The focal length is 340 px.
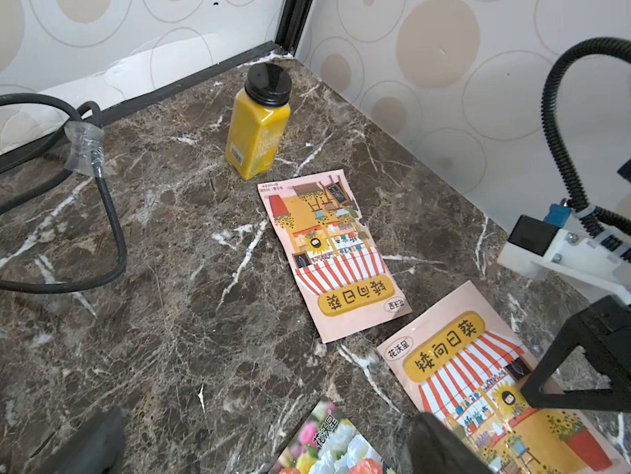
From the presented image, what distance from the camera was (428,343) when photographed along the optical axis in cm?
34.2

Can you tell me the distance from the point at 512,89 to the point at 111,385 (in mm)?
535

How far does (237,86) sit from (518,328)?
1.409 ft

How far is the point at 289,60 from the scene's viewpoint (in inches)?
20.60

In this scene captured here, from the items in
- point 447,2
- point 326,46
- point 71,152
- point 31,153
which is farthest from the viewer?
point 326,46

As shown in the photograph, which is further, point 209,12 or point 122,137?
point 209,12

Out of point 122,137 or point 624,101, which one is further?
point 624,101

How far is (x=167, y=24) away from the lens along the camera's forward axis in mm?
397

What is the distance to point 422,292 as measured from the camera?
15.37 inches

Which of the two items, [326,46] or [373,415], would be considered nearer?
[373,415]

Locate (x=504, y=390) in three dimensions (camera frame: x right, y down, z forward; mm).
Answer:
(162, 127, 330)

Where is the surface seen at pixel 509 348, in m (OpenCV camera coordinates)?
(0.173, 0.096, 0.345)

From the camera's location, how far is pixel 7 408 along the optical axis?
8.02 inches

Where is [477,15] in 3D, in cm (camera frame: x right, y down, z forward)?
(19.0, -25.0, 44.9)

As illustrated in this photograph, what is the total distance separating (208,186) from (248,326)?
0.483 feet

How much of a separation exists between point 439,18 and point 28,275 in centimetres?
53.4

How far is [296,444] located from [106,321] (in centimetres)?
17.4

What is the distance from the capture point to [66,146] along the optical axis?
1.033ft

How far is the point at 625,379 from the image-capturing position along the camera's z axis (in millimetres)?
256

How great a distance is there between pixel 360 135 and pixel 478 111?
16.1cm

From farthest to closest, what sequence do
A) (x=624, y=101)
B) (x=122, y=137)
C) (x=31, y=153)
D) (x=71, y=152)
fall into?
(x=624, y=101), (x=122, y=137), (x=31, y=153), (x=71, y=152)

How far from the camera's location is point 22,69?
291 millimetres

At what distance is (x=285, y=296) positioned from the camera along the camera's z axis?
1.067 feet
